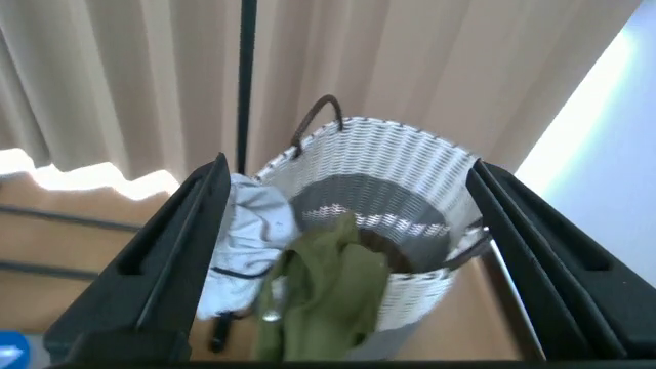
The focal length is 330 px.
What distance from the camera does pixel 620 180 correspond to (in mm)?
670

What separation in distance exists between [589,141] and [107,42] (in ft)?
3.533

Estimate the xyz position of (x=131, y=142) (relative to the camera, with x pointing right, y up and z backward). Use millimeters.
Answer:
(-522, 115, -877)

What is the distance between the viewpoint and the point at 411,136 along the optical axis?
730mm

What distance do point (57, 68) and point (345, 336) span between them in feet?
2.789

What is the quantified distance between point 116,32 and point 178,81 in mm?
155

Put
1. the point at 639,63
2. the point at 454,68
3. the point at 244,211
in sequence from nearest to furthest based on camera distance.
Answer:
the point at 244,211 < the point at 639,63 < the point at 454,68

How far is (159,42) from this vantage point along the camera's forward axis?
73.4 centimetres

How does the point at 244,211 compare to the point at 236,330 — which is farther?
the point at 236,330

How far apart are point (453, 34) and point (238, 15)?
49.9 cm

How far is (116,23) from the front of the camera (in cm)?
67.8

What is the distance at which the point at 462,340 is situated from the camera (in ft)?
2.677

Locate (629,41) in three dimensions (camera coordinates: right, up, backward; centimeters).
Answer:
(62.7, 30.1, -68.4)

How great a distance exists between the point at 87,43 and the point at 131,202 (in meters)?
0.402

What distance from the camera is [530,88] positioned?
2.755ft

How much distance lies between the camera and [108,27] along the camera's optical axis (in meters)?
0.681

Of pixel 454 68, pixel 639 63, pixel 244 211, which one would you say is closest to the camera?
pixel 244 211

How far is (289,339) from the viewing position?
1.169 feet

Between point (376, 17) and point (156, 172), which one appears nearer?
point (376, 17)

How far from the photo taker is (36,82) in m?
0.754

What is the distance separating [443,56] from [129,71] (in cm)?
74.8

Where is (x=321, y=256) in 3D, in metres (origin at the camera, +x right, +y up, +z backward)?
(-0.007, -0.079, -0.373)

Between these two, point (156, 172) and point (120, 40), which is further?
point (156, 172)
